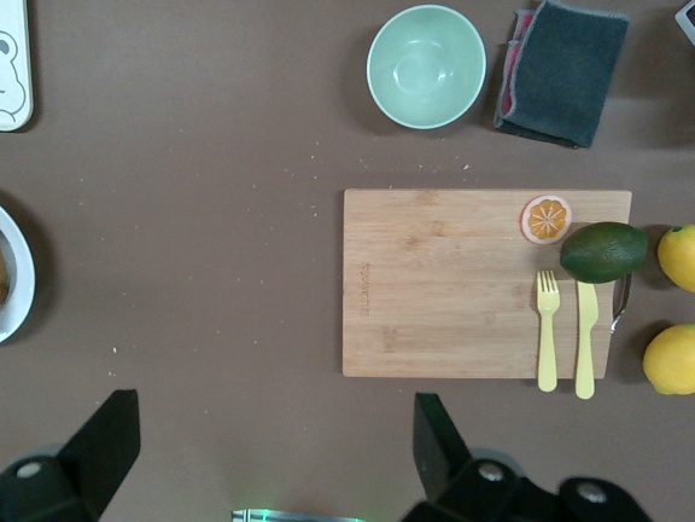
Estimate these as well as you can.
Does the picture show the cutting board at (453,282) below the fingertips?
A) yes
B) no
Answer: B)
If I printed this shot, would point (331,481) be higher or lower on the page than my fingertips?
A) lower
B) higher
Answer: A)
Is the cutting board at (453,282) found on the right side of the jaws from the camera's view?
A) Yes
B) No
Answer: A)
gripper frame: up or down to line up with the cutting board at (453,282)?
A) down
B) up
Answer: A)
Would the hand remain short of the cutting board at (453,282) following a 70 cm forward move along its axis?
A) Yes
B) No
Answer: B)
